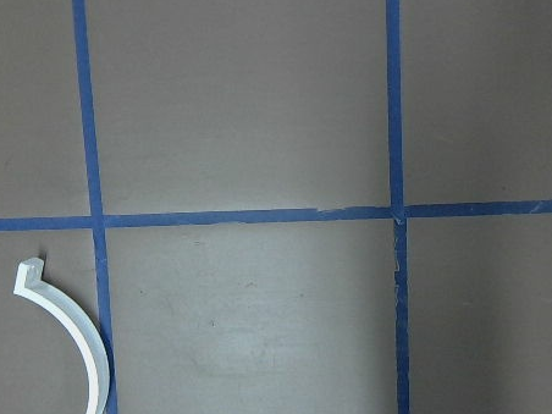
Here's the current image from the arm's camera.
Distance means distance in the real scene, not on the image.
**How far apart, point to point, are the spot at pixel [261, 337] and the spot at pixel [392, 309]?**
10.7 centimetres

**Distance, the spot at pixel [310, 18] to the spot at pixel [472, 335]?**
27.3 centimetres

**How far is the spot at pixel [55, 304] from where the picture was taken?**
44.7 centimetres

